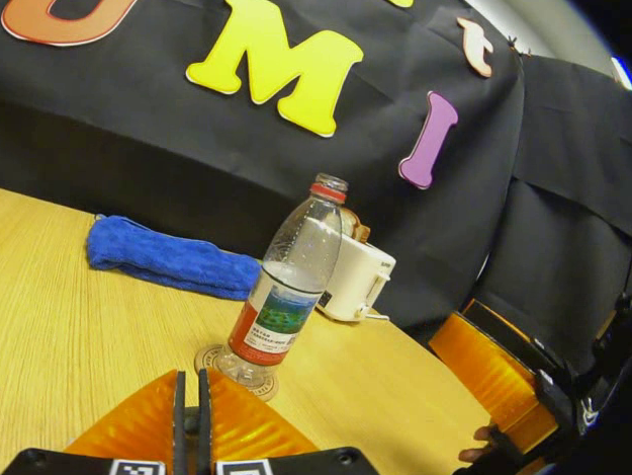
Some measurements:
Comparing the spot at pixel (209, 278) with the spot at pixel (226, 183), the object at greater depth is the spot at pixel (226, 183).
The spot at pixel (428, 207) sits 86.7 cm from the camera.
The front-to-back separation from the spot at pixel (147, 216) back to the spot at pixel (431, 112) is 27.0 cm.
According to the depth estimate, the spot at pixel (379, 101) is 72.4 cm from the camera.
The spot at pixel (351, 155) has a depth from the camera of 72.1 cm.
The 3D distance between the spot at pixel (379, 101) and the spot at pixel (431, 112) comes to 18.4 cm.
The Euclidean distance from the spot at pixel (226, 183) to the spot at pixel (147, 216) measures 16.7 cm.
